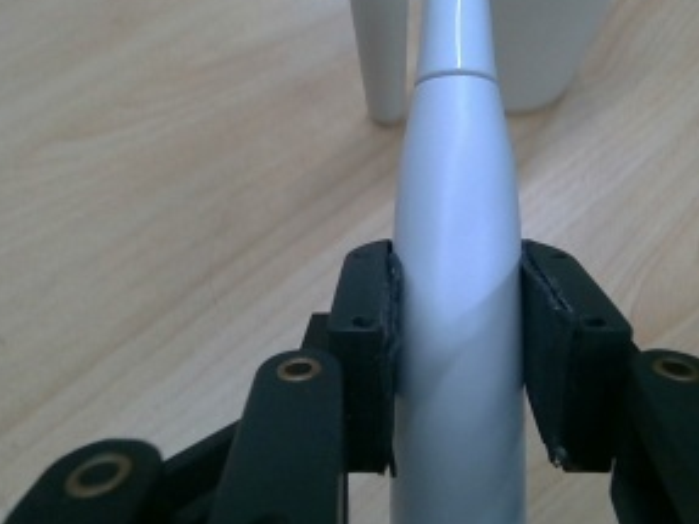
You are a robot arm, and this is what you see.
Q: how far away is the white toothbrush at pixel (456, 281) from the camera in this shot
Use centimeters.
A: roughly 9.1 centimeters
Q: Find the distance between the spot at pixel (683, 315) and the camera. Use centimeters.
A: roughly 19.7 centimeters
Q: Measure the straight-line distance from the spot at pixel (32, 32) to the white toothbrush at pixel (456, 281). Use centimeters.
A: roughly 28.8 centimeters
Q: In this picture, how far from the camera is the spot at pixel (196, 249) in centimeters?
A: roughly 22.7 centimeters
